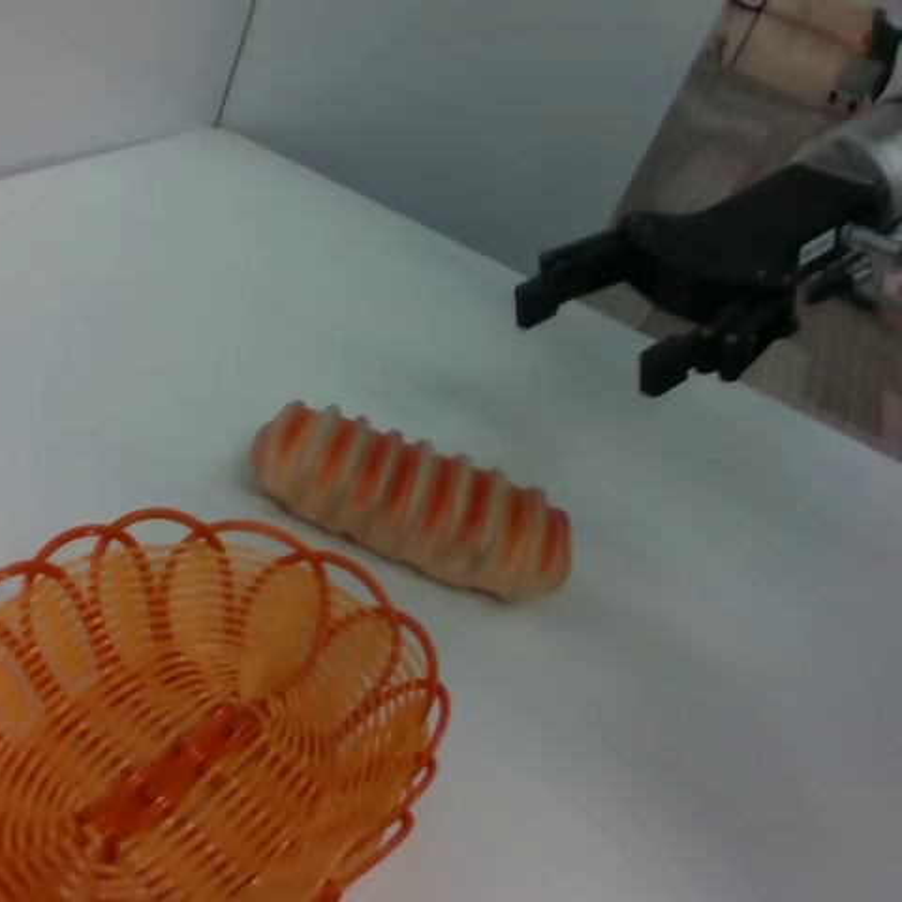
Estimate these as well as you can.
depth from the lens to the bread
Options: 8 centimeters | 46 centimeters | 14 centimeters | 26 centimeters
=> 46 centimeters
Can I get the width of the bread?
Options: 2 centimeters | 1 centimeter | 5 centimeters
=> 5 centimeters
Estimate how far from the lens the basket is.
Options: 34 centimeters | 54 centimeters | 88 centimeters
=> 34 centimeters
